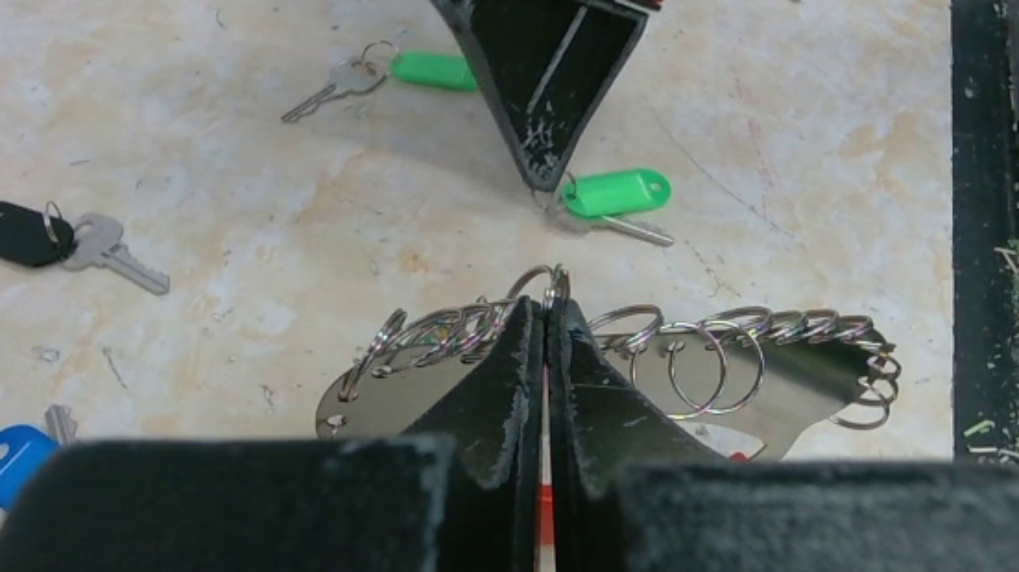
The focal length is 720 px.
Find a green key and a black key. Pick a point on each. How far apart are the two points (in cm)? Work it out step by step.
Green key: at (623, 192), depth ≈ 30.3 cm
Black key: at (4, 229), depth ≈ 27.6 cm
Offset across the image ≈ 24.2 cm
Depth offset = 30.3 - 27.6 = 2.7 cm
Straight-line distance = √(offset across the image² + depth offset²) = √(24.2² + 2.7²) = 24.4 cm
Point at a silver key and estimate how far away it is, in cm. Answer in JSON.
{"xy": [98, 233], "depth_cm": 28.1}
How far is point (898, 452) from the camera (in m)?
0.249
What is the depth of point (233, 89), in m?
0.335
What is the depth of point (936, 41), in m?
0.388
